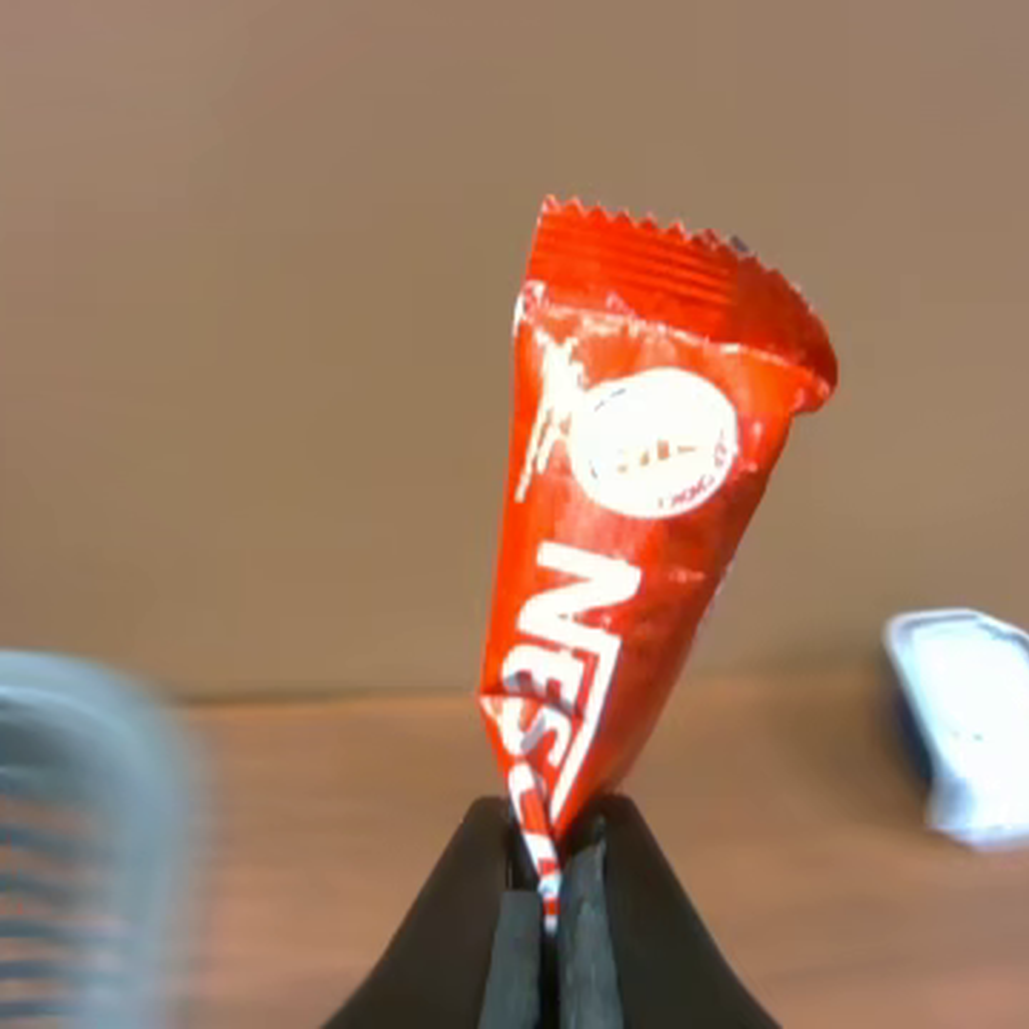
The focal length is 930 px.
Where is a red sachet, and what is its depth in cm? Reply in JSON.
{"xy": [673, 338], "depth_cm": 8.1}
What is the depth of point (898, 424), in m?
0.569
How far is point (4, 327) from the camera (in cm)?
45.3
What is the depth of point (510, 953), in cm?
6.8
